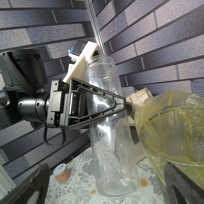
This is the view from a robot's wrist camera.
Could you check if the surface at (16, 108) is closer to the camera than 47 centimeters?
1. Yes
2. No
1
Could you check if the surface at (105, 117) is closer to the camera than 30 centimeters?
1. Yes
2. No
1
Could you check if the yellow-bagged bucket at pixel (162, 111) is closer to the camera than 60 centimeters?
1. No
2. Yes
2
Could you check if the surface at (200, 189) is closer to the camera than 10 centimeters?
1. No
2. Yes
2
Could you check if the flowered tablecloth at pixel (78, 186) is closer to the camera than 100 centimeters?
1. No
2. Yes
2
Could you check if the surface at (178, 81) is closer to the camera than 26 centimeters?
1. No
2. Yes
1
